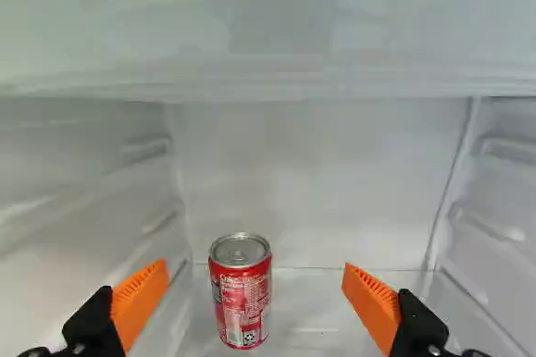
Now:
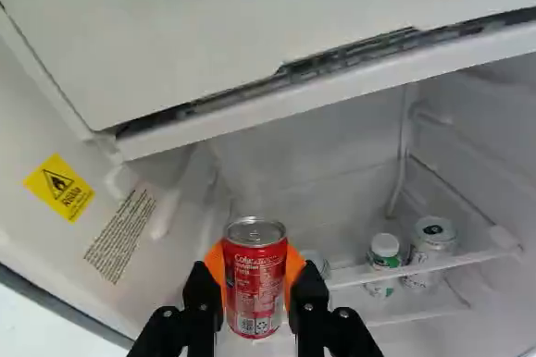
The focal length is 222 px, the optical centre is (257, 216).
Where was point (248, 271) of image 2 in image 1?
moved
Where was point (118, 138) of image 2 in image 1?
out of view
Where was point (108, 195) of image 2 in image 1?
out of view
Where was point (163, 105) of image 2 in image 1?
out of view
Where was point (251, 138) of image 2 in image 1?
[232, 188]
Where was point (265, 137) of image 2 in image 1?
[251, 192]
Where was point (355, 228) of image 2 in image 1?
[347, 351]
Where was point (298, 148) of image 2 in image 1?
[292, 218]
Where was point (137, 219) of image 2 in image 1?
out of view
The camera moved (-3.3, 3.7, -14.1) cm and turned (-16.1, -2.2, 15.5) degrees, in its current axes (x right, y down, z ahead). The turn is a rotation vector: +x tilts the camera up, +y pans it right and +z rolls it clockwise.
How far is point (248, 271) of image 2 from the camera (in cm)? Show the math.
In image 1: it moved, so can't triangulate
Depth by eye ≈ 17.3 cm
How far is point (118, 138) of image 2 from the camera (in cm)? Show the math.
In image 1: out of view, so can't triangulate
Depth by eye ≈ 16.1 cm
